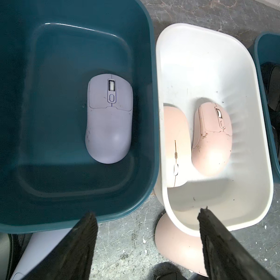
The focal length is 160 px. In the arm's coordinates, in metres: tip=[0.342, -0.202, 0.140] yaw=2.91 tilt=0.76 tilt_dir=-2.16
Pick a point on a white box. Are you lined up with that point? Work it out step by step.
White box: at (261, 169)
Spot straight below the gripper: (129, 205)
Gap right in the image ≈ 0.186 m
Gap up in the image ≈ 0.030 m
Image right, in the arm's axes = (cos(yaw), sin(yaw)) = (cos(2.91), sin(2.91)) = (-0.973, 0.230)
Image up, in the arm's axes = (-sin(yaw), cos(yaw)) = (-0.230, -0.973)
Move = gap right * image right + gap up * image up = 0.186 * (-0.973, 0.230) + 0.030 * (-0.230, -0.973) = (-0.188, 0.014) m
Target = tip + move = (0.342, -0.202) + (-0.188, 0.014) = (0.154, -0.188) m
Length of the move = sqrt((-0.188)^2 + 0.014^2) = 0.189 m
Lined up (within 0.02 m)? 0.189 >= 0.02, so no
